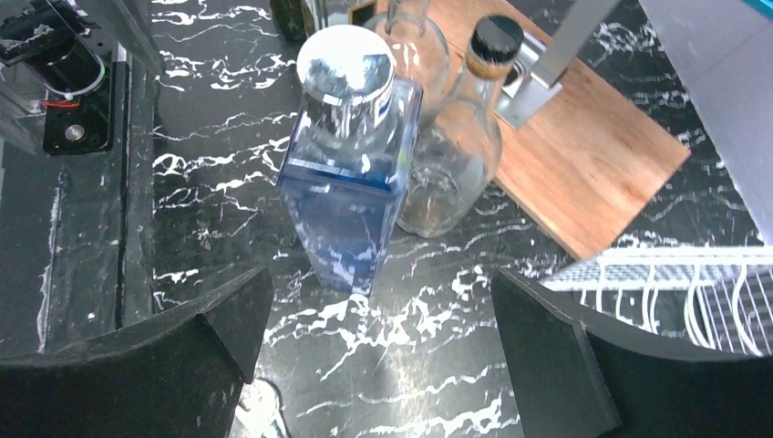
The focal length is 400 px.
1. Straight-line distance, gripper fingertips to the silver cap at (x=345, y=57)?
Roughly 78 millimetres.
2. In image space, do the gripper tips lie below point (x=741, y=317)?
No.
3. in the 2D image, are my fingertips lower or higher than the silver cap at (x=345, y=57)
Lower.
